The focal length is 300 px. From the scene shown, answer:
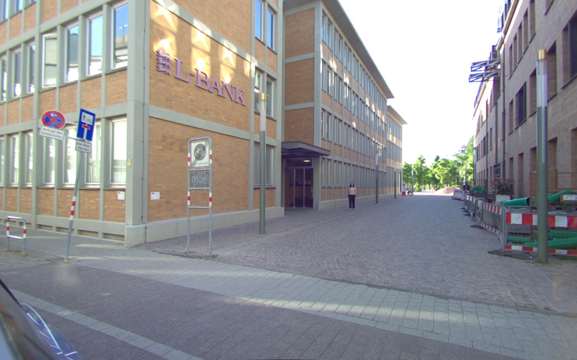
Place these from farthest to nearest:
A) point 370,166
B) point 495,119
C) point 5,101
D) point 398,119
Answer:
point 398,119 → point 370,166 → point 495,119 → point 5,101

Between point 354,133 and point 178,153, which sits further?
point 354,133

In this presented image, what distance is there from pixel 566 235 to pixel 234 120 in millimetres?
10227

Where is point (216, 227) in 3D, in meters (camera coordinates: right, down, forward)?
(-2.34, 1.63, 10.39)

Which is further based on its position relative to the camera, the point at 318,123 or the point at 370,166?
the point at 370,166

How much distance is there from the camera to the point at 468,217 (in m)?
15.5

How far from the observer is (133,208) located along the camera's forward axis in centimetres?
782

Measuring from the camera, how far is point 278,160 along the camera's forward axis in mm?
14665

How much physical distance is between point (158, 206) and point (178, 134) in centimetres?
223

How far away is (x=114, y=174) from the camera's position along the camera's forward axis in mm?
8526

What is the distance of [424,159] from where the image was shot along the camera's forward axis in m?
76.5

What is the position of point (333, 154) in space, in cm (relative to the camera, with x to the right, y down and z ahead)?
(356, -175, 2165)

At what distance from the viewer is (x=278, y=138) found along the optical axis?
1467 centimetres

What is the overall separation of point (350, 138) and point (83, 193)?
21.0 metres

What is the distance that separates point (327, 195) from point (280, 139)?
290 inches

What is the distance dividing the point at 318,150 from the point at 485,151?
93.7 feet

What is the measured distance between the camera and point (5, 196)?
449 inches

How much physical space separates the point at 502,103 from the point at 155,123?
26.2 m

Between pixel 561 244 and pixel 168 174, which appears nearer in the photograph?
pixel 561 244

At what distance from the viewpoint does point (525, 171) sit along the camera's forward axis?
18.0 meters

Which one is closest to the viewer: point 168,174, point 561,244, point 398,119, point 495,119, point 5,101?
point 561,244

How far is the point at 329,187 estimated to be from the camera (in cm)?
2148

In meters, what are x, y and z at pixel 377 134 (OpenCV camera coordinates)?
(11.12, -5.12, 35.72)
